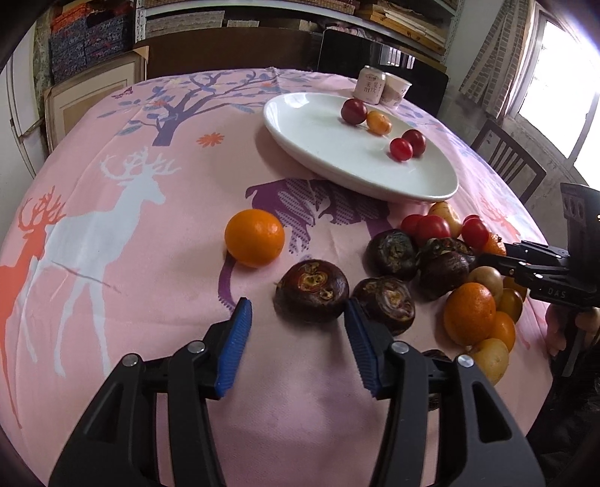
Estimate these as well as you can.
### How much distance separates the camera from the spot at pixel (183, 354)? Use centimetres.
The spot at pixel (183, 354) sits about 7.0 centimetres away.

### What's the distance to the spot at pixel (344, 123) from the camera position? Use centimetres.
About 31.2 centimetres from the camera.

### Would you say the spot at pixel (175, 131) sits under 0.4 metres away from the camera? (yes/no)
yes

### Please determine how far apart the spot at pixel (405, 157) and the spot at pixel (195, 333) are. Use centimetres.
roughly 29.5 centimetres

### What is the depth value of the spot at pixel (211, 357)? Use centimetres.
Close to 7.3 centimetres.

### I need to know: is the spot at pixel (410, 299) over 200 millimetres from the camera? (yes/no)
no

